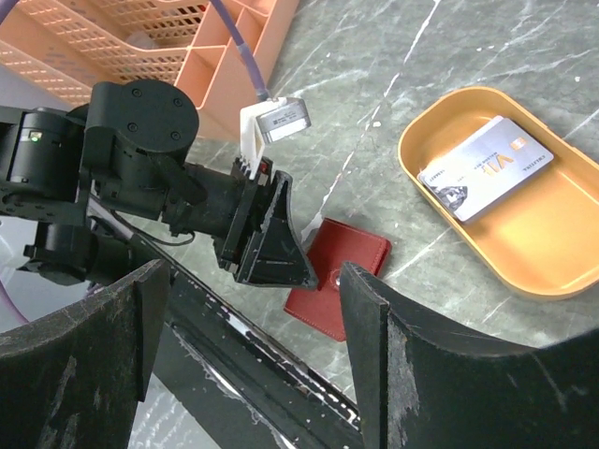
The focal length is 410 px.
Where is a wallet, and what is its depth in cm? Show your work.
Location: (345, 243)
Endpoints: (311, 326), (359, 229)
Apparent size = √((359 − 311)² + (326 − 229)²) = 108 px
True size ≈ 10.4 cm
Depth = focal length × true size / apparent size = 410 × 10.4 / 108 = 39.5 cm
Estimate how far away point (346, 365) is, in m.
0.381
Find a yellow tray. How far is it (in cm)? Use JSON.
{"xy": [561, 234], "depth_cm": 31.9}
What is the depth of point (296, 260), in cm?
36.7
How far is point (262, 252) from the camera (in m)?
0.350
